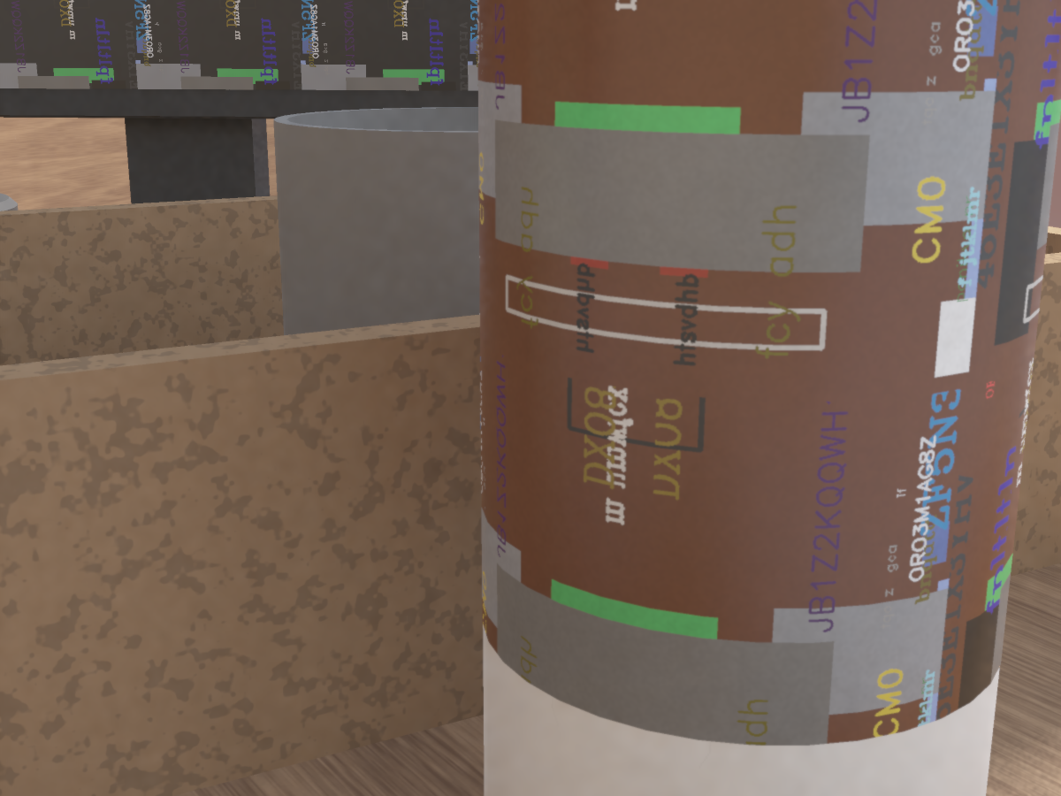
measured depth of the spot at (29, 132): 3185 millimetres.
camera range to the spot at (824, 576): 156 millimetres.
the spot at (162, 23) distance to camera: 541 millimetres.
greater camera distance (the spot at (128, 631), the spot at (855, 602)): The spot at (128, 631).
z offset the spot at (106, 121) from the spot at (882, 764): 3225 millimetres.
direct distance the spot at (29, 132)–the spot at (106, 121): 247 millimetres.
